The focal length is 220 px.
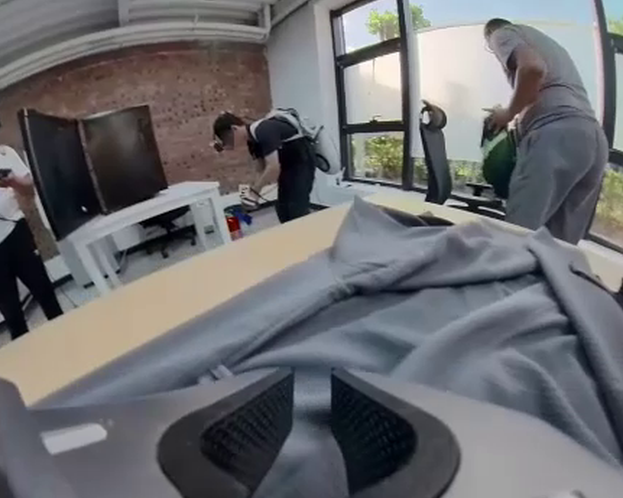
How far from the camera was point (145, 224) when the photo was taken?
2118 mm

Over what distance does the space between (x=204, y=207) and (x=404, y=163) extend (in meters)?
2.34

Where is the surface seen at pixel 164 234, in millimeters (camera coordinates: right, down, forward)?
(-1858, -205, 2456)

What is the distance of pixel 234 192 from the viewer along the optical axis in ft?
10.04

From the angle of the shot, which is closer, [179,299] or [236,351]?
[236,351]

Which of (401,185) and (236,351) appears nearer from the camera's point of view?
(236,351)

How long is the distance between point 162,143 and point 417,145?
9.424 feet

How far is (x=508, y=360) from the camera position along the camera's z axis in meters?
0.11

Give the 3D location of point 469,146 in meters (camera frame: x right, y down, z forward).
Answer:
(1.333, -0.898, 1.537)

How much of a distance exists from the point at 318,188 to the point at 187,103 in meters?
2.03

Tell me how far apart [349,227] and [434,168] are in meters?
1.15

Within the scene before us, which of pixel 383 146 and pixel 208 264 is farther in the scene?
pixel 383 146

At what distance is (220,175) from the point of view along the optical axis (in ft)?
9.35

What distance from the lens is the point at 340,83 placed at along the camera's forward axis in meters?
2.21

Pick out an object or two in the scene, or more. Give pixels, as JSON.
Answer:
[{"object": "white desk", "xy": [143, 217]}, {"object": "rumpled fabric", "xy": [466, 305]}]

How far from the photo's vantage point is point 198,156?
2.59 meters

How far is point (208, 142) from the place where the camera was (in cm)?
260.9

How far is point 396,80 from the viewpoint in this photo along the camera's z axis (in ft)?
5.80
